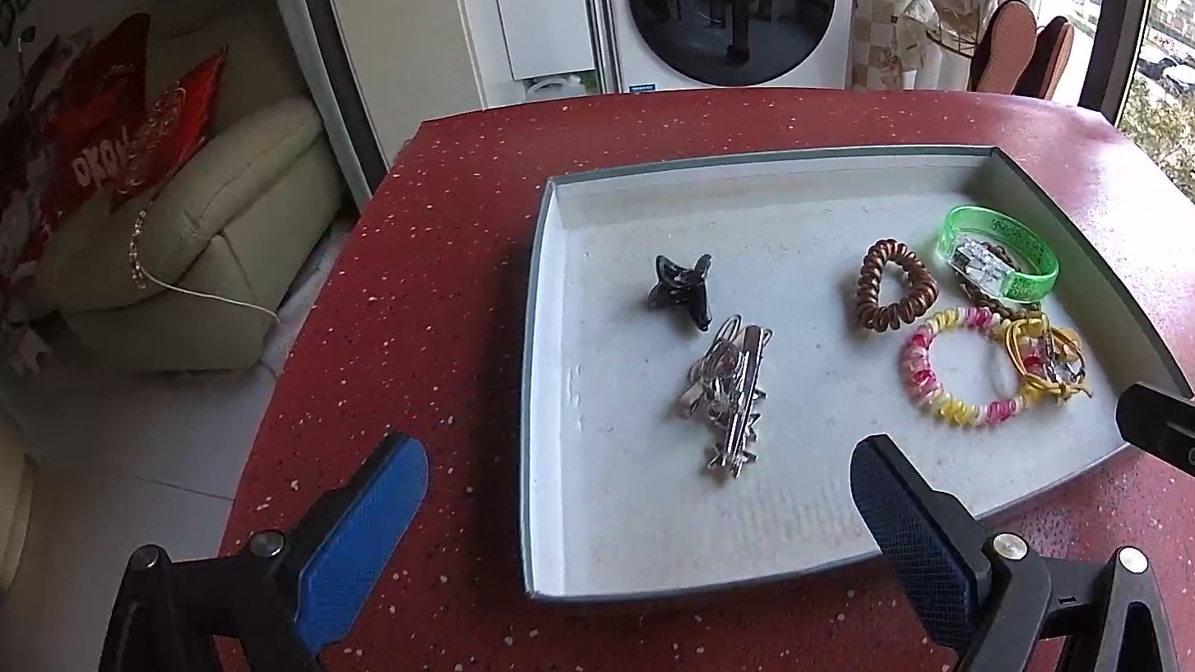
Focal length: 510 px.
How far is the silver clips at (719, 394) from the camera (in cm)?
20.5
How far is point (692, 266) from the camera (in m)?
0.26
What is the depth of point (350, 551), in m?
0.07
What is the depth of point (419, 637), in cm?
14.0
